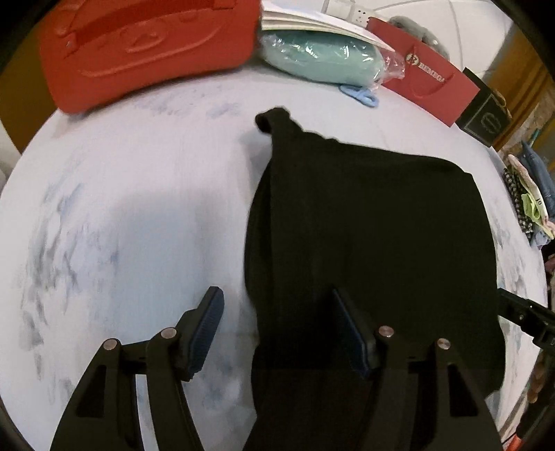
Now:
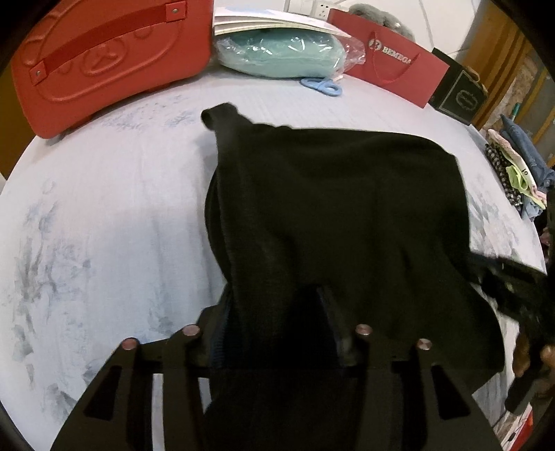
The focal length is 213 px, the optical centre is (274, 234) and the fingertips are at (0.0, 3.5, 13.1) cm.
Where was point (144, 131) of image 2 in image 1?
[183, 118]
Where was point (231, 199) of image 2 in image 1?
[281, 205]
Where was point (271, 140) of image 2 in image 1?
[320, 151]
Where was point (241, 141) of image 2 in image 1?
[294, 149]
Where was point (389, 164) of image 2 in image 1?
[422, 184]
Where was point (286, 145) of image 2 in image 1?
[333, 157]
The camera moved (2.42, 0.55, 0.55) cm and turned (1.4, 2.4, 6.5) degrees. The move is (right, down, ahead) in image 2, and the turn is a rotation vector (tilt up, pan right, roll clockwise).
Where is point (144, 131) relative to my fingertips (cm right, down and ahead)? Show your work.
Match in image 1: (183, 118)
Lens distortion: too large to triangulate
Depth ≈ 18.1 cm
Right of the camera ≈ -14.2 cm
Down from the camera ≈ -11.3 cm
From the fingertips = (right, down, depth) - fingertips = (-14.2, -11.3, 18.1) - (0.0, 3.5, 13.1) = (-14.2, -14.8, 5.0) cm
Between the fingers? no
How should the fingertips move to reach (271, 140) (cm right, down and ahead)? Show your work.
Match in image 1: (320, 151)
Lens distortion: small
Corrected for the turn = (320, 151) rotated by (-1.4, -2.4, -6.5) degrees = (301, 153)
Parallax in x = 301 - 271 = 30 px
Pixels from centre = 301 - 274 = 27 px
Depth = (focal length * move right - pixels from centre * move ahead) / parallax = (213 * 2.42 - 27 * 0.55) / 30 = (515.46 - 14.85) / 30 = 500.61 / 30 = 16.7 cm
Right of the camera ≈ -0.3 cm
Down from the camera ≈ -7.9 cm
From the fingertips = (right, down, depth) - fingertips = (-0.3, -7.9, 16.7) - (0.0, 3.5, 13.1) = (-0.3, -11.4, 3.6) cm
Between the fingers? no
